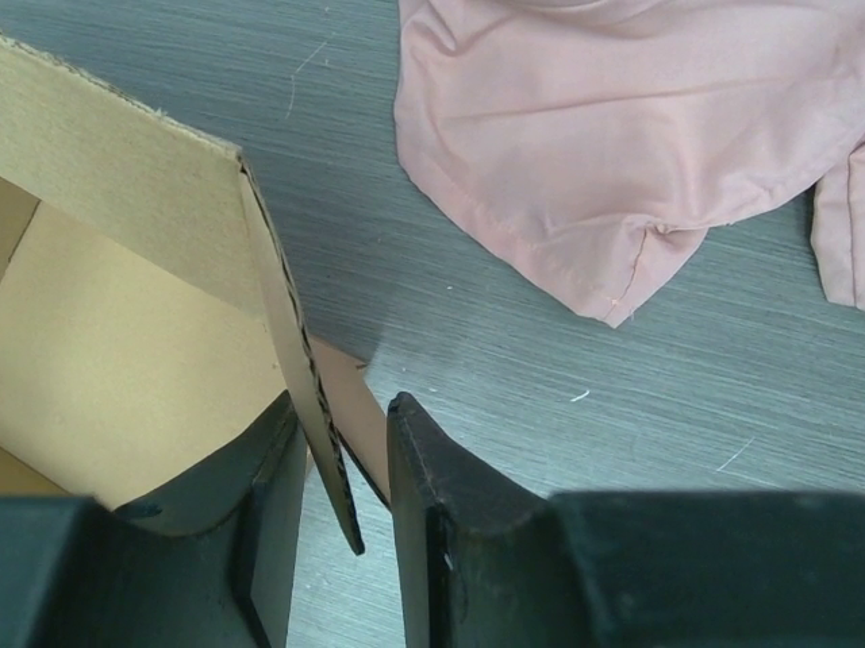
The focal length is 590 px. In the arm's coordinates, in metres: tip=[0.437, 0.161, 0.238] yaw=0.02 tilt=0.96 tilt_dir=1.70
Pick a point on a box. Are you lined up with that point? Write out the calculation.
Box: pixel (102, 340)
Spot straight below the gripper: (400, 386)
Offset right in the image ≈ -0.202 m
Offset up in the image ≈ 0.030 m
Image right, in the arm's axes = (cos(yaw), sin(yaw)) = (cos(0.02), sin(0.02)) = (1.000, 0.020)
Image up, in the arm's axes = (-sin(yaw), cos(yaw)) = (-0.020, 1.000)
Move = offset right * image right + offset up * image up = -0.202 * (1.000, 0.020) + 0.030 * (-0.020, 1.000) = (-0.203, 0.026) m
New position = tip + move = (0.437, 0.161) + (-0.203, 0.026) = (0.234, 0.187) m
Distance to move = sqrt((-0.203)^2 + 0.026^2) = 0.205 m
Lined up (within 0.02 m)? 0.205 >= 0.02, so no
